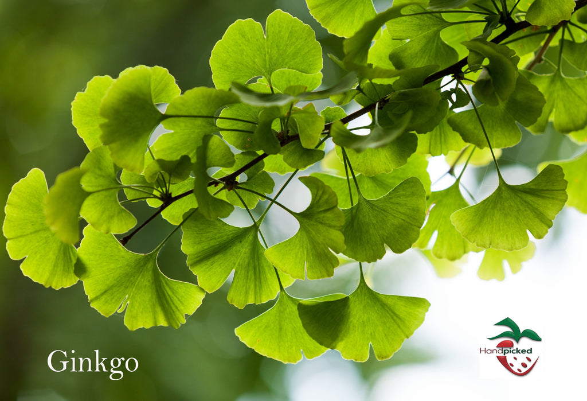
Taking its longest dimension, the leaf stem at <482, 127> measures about 5.3 centimeters.
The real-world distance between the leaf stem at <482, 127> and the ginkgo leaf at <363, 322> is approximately 11.1 centimeters.
